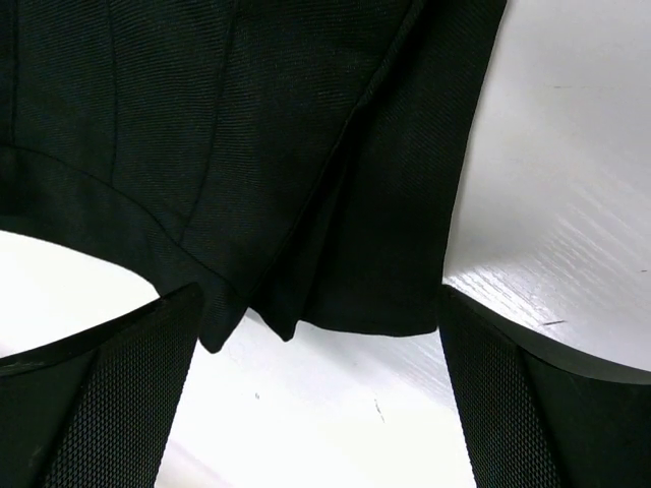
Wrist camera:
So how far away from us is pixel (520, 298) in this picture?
0.153 m from the camera.

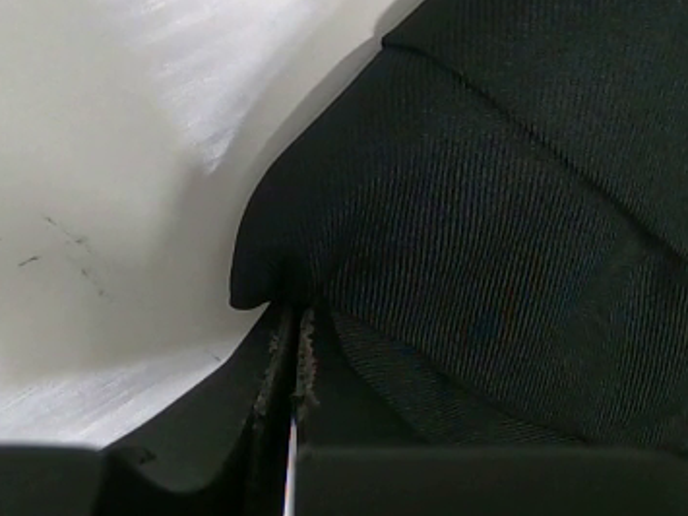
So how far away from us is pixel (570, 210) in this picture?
0.158 m from the camera.

